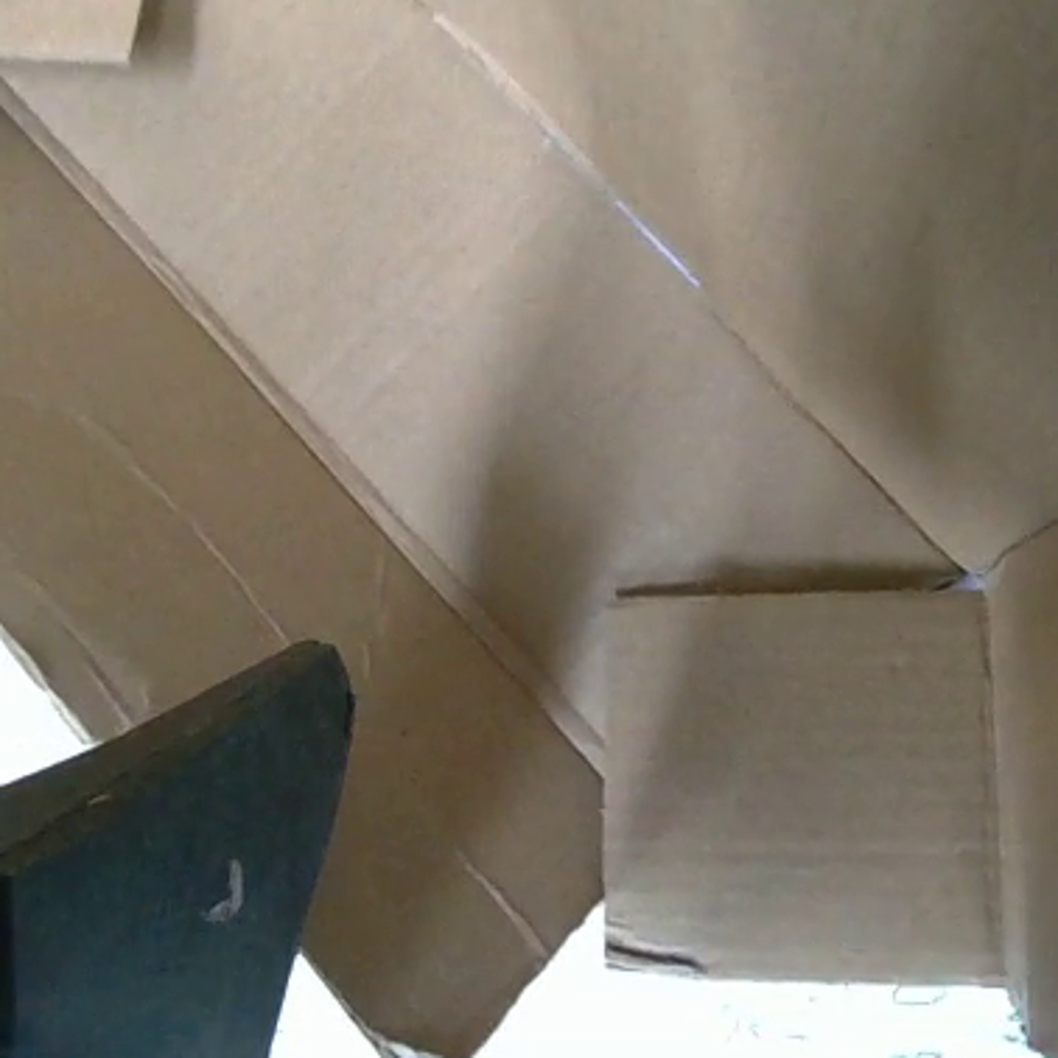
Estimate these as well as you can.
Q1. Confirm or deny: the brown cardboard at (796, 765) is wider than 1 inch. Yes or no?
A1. Yes.

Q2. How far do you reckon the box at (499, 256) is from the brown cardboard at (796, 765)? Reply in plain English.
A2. Best guess: 3.2 inches.

